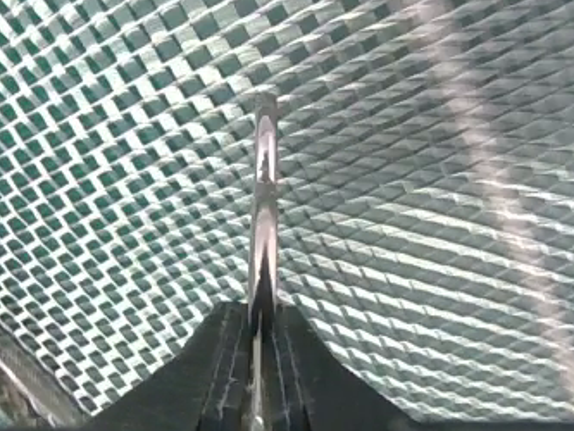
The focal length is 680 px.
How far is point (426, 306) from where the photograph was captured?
0.189 m

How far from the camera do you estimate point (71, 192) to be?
171mm

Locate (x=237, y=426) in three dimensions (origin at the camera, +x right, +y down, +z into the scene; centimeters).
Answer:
(-0.6, 2.6, 8.4)

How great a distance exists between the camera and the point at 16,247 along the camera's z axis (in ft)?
0.595

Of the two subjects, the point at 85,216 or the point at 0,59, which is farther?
the point at 85,216

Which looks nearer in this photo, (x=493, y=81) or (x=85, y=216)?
(x=493, y=81)

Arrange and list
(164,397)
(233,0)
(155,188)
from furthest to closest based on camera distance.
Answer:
(155,188), (233,0), (164,397)

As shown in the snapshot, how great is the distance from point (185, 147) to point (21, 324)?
0.256 ft

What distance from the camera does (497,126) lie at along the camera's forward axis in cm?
15.9

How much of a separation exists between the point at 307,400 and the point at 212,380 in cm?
1.5

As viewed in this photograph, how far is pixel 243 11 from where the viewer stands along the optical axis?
0.146 meters

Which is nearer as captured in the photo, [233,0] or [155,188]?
[233,0]

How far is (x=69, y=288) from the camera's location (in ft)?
0.615

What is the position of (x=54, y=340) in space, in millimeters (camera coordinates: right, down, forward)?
(-69, 37, 197)

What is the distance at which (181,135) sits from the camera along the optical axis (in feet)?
0.531

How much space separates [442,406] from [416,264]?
0.181ft

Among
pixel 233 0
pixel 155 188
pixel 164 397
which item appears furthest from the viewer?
pixel 155 188

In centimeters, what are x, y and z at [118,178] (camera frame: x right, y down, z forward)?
(-4.2, -0.9, 16.8)

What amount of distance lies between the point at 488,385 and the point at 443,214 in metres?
0.063

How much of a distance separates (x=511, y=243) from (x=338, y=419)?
0.361 feet

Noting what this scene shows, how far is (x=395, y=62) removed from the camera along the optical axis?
15.2 centimetres

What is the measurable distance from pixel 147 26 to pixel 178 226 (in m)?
0.052

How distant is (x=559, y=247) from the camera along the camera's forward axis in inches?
6.96
